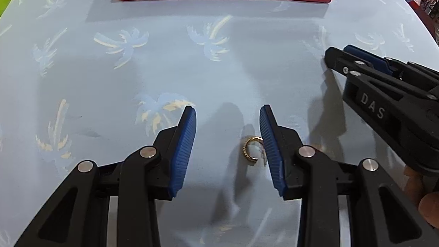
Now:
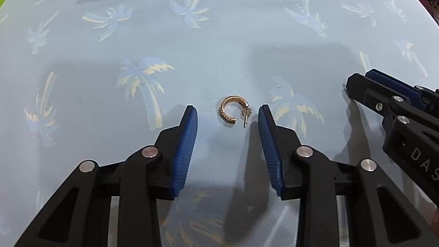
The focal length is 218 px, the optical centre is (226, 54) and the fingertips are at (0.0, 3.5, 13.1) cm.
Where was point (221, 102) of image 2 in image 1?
[244, 141]
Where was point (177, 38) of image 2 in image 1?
[196, 72]
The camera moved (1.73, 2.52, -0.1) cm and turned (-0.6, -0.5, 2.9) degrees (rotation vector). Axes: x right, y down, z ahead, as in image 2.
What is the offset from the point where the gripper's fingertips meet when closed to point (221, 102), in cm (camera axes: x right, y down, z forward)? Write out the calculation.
Same point in image 1: (244, 141)
Lens distortion: too large to triangulate
Estimated depth ≈ 13.5 cm
Right of the camera = (x - centre x) × depth / focal length = (221 - 226) × 13.5 / 218 = -0.3 cm
Down from the camera = (y - centre y) × depth / focal length = (102 - 54) × 13.5 / 218 = 3.0 cm
From the fingertips = (right, down, depth) - fingertips = (-0.3, 3.0, 13.5) - (0.0, 3.5, 13.1) = (-0.3, -0.5, 0.4) cm
Between the fingers? maybe
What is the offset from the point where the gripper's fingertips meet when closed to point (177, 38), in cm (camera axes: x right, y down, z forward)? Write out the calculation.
Same point in image 1: (196, 72)
Lens distortion: small
Corrected for the turn = (196, 72) rotated by (0.6, 0.5, -2.9) degrees = (199, 71)
Parallax in y = 71 - 38 = 33 px
Pixels from centre = 71 - 54 = 17 px
Depth = (focal length × move down - pixels from centre × move ahead) / parallax = (218 × 2.52 - 17 × (-0.1)) / 33 = (549.36 - (-1.7)) / 33 = 551.06 / 33 = 16.7 cm
Right of the camera = (x - centre x) × depth / focal length = (177 - 226) × 16.7 / 218 = -3.8 cm
Down from the camera = (y - centre y) × depth / focal length = (38 - 54) × 16.7 / 218 = -1.2 cm
From the fingertips = (right, down, depth) - fingertips = (-3.8, -1.2, 16.7) - (0.0, 3.5, 13.1) = (-3.8, -4.7, 3.6) cm
Between the fingers? no
